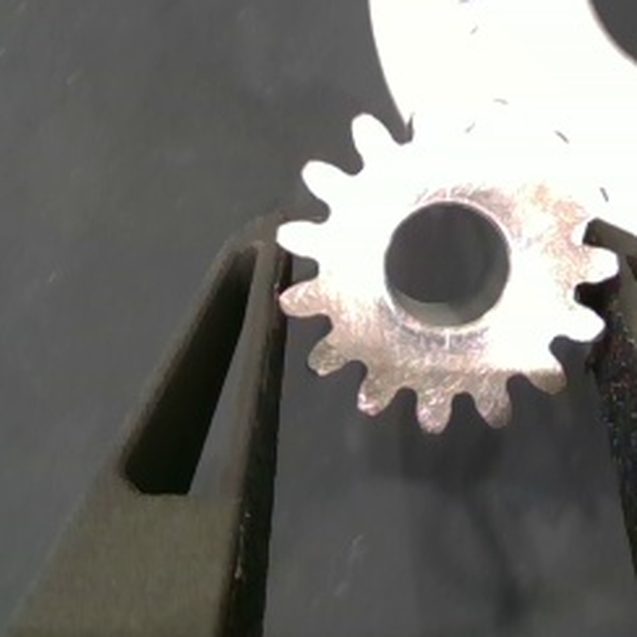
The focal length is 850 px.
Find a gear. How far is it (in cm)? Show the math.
Location: (494, 170)
Edge pixels: (445, 427), (451, 134)
Span in the image = √((451 - 445)² + (427 - 134)²) = 293 px
True span ≈ 3.6 cm
Depth = focal length × true span / span in the image = 850 × 3.6 / 293 = 10.4 cm
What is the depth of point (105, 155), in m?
0.188
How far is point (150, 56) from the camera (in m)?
0.188
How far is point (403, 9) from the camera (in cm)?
18.0
